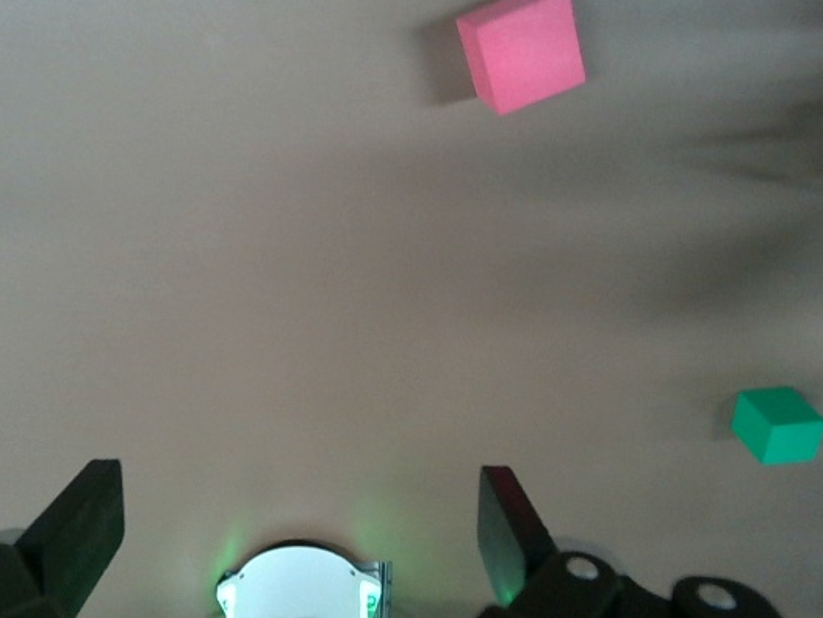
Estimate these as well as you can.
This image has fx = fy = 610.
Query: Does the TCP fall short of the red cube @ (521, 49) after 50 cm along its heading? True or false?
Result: False.
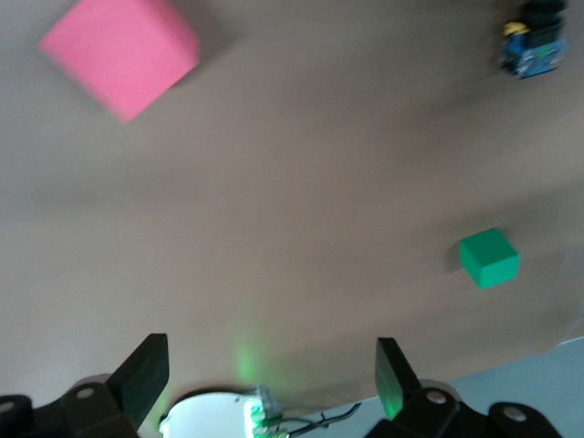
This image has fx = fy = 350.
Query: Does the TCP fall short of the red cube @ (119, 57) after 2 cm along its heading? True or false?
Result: True.
